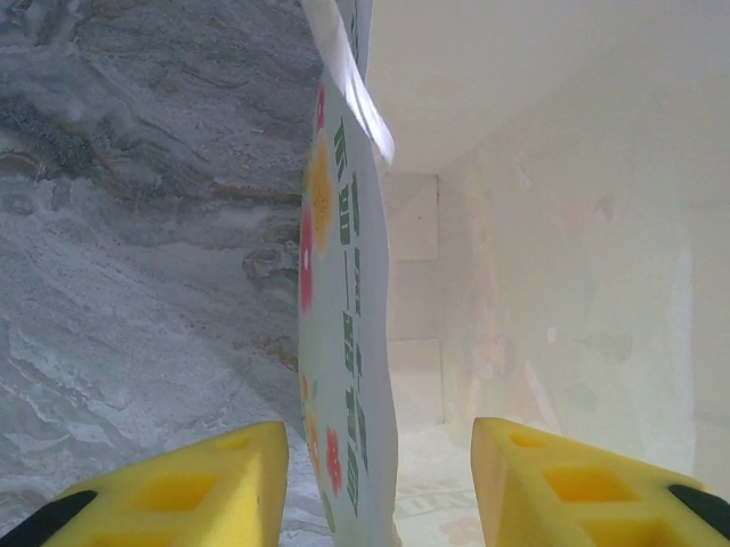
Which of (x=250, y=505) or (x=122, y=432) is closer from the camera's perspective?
(x=250, y=505)

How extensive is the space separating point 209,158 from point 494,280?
0.222 metres

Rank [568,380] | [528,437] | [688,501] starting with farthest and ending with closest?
[568,380] → [528,437] → [688,501]

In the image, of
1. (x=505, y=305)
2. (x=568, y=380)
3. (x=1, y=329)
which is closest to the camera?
(x=568, y=380)

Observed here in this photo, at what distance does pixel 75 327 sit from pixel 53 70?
18.1 cm

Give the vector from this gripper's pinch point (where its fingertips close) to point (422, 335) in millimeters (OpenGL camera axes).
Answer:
(40, -14, -267)

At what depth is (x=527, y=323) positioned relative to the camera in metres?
0.250

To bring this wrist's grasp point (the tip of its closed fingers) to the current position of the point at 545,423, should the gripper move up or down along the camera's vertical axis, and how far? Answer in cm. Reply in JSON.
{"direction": "down", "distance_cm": 4.3}

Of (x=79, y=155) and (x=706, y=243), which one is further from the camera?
(x=79, y=155)

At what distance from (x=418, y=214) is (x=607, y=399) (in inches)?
8.25

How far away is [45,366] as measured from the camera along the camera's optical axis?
0.982ft

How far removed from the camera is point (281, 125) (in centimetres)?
34.3

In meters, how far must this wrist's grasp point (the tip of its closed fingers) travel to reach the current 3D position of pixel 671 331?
0.130

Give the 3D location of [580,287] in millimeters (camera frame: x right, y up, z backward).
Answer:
(97, -6, -207)

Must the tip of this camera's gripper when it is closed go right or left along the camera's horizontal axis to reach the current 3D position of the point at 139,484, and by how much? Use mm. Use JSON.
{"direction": "left", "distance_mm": 36}

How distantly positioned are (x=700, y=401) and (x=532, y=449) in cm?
12.0

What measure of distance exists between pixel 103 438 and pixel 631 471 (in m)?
0.337

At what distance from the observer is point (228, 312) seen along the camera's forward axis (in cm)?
32.8

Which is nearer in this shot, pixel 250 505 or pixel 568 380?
pixel 250 505

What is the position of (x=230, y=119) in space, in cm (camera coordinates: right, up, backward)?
(-10.5, 11.7, -33.5)

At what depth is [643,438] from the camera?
0.173 metres

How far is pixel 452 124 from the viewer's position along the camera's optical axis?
10.01 inches

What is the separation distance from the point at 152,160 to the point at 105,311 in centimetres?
11.3

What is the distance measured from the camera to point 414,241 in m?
0.362

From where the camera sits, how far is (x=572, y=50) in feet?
0.573

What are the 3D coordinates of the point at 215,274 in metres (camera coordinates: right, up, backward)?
(-0.114, 0.000, -0.327)

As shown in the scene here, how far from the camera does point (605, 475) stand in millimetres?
68
